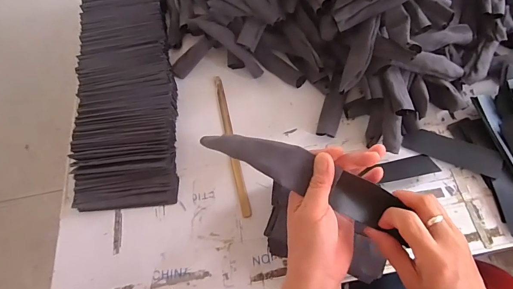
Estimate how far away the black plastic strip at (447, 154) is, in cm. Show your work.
Edges: (404, 135), (502, 167)
Actual size ~ 16.9 cm
Apparent size = sqrt((502 - 404)**2 + (167 - 135)**2) = 103 px
Focal length ~ 340 px
Distance = focal length * actual size / apparent size = 340 * 16.9 / 103 = 55.8 cm
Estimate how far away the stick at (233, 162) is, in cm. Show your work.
Edges: (215, 76), (247, 218)
Actual size ~ 24.9 cm
Apparent size = sqrt((247 - 215)**2 + (218 - 76)**2) = 146 px
Distance = focal length * actual size / apparent size = 340 * 24.9 / 146 = 58.0 cm
